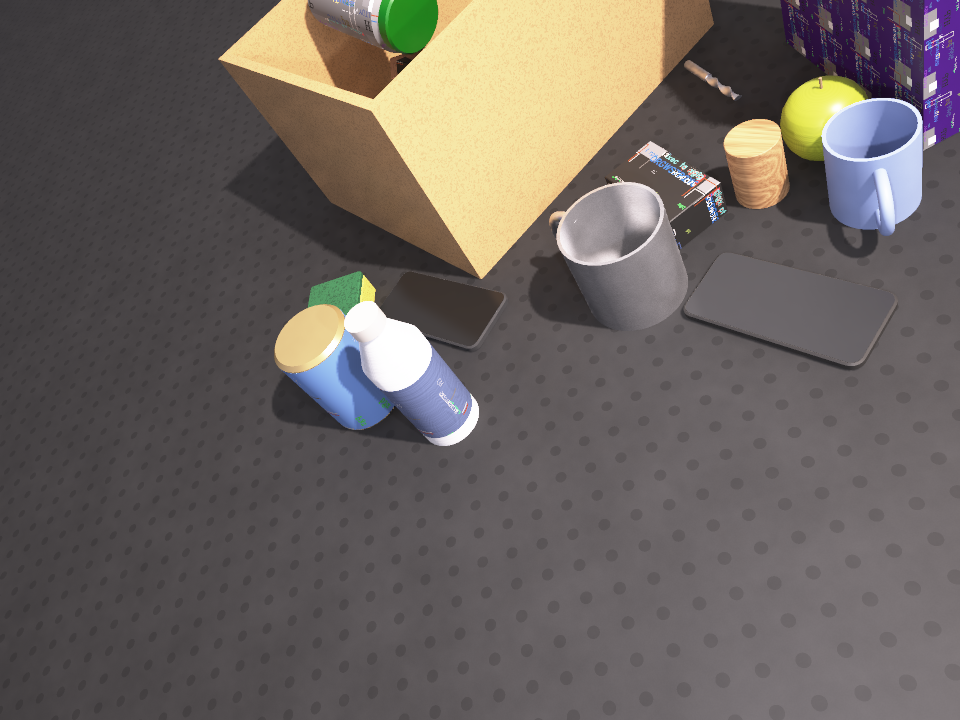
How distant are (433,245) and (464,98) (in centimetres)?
17.4

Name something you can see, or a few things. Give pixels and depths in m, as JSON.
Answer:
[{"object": "box", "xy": [676, 189], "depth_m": 0.698}]

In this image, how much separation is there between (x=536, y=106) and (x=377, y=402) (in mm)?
322

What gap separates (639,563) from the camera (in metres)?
0.56

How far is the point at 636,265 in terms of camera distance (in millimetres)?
615

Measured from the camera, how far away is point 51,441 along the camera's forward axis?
0.95 meters

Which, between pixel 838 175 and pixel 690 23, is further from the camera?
pixel 690 23

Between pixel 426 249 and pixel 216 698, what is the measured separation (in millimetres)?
479

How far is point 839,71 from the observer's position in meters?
0.73

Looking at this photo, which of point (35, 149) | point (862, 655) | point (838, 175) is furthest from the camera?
point (35, 149)

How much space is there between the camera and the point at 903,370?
55.8 centimetres

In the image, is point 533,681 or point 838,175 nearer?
point 533,681

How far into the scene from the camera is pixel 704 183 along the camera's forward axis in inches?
27.08

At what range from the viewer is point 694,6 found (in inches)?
33.01

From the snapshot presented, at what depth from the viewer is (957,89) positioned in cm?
61.8

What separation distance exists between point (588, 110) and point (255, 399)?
0.46 m

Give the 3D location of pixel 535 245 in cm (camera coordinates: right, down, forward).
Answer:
(5.6, -11.6, 79.0)

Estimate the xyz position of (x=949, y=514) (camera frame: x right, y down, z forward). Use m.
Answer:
(0.297, 0.098, 0.493)
